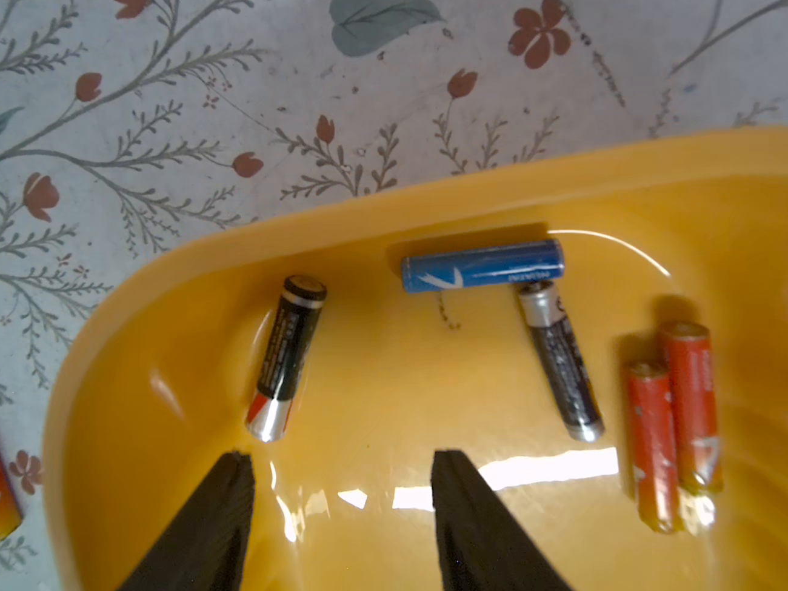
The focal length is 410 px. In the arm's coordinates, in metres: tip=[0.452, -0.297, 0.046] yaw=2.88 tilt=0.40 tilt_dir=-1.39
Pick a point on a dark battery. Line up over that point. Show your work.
Dark battery: at (548, 323)
Spot straight below the gripper: (371, 405)
Error right in the picture ≈ 0.049 m
Error up in the picture ≈ 0.027 m
Picture right, in the arm's axes = (cos(yaw), sin(yaw)) = (cos(2.88), sin(2.88)) = (-0.966, 0.259)
Picture up, in the arm's axes = (-sin(yaw), cos(yaw)) = (-0.259, -0.966)
Move = error right × picture right + error up × picture up = 0.049 × (-0.966, 0.259) + 0.027 × (-0.259, -0.966) = (-0.054, -0.013) m
New position = tip + move = (0.452, -0.297) + (-0.054, -0.013) = (0.398, -0.310) m
Length of the move = √((-0.054)² + (-0.013)²) = 0.056 m
Lined up before moving (within 0.02 m)? 0.056 ≥ 0.02, so no
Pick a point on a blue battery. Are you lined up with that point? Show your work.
Blue battery: at (520, 262)
Spot straight below the gripper: (371, 405)
Error right in the picture ≈ 0.041 m
Error up in the picture ≈ 0.043 m
Picture right, in the arm's axes = (cos(yaw), sin(yaw)) = (cos(2.88), sin(2.88)) = (-0.966, 0.259)
Picture up, in the arm's axes = (-sin(yaw), cos(yaw)) = (-0.259, -0.966)
Move = error right × picture right + error up × picture up = 0.041 × (-0.966, 0.259) + 0.043 × (-0.259, -0.966) = (-0.051, -0.031) m
New position = tip + move = (0.452, -0.297) + (-0.051, -0.031) = (0.401, -0.328) m
Length of the move = √((-0.051)² + (-0.031)²) = 0.060 m
Lined up (within 0.02 m)? 0.060 ≥ 0.02, so no
